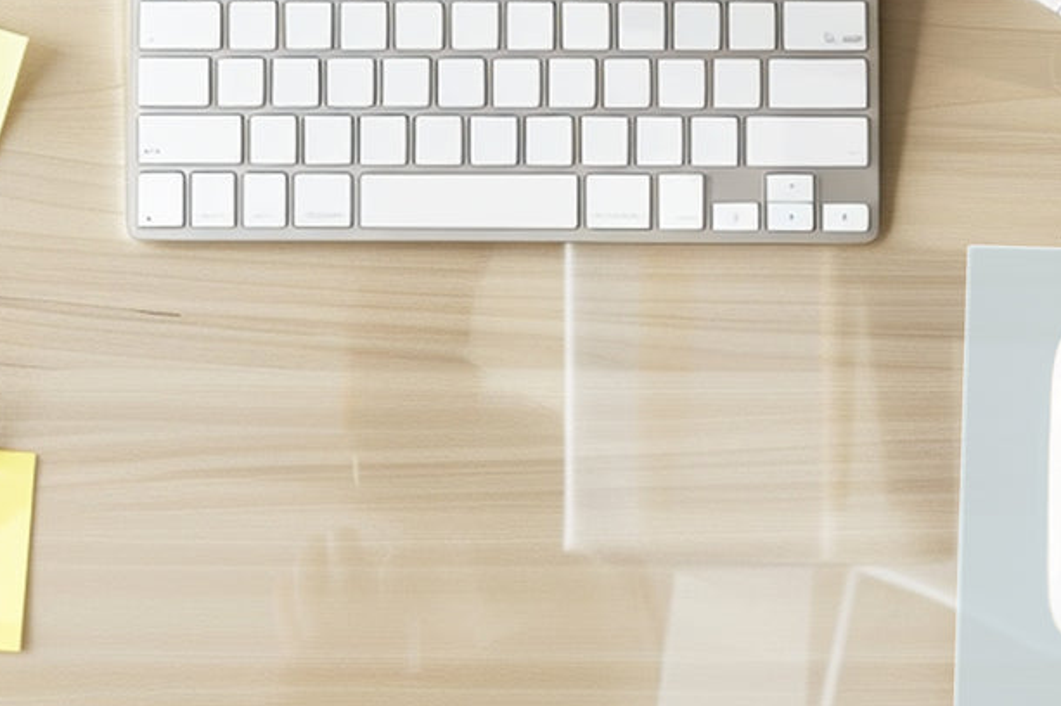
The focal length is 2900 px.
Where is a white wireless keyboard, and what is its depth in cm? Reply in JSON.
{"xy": [499, 42], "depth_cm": 107.1}
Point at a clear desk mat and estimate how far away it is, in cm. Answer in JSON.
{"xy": [542, 409], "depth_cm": 107.2}
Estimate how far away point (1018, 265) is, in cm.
107.7
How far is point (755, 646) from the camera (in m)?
1.060
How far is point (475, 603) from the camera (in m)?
1.061
